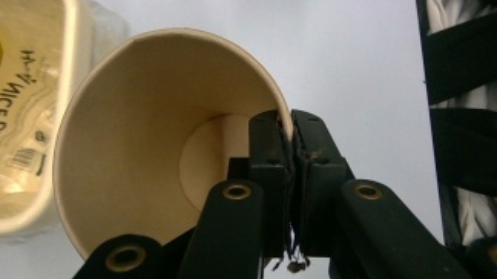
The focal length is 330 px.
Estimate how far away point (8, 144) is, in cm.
31.0
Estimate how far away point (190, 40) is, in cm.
9.9
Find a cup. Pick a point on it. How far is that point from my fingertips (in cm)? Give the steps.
Where the fingertips would meet: pixel (280, 151), depth: about 11.4 cm
Cup: pixel (166, 101), depth: about 15.2 cm
Ahead = object depth - fingertip depth = 15.2 - 11.4 = 3.8 cm
Right of the fingertips: about -4.9 cm
Down from the fingertips: about -2.0 cm
Straight-line distance = sqrt(ahead^2 + right^2 + down^2) = sqrt(3.8^2 + (-4.9)^2 + (-2.0)^2) = 6.5 cm
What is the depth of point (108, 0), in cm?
37.8
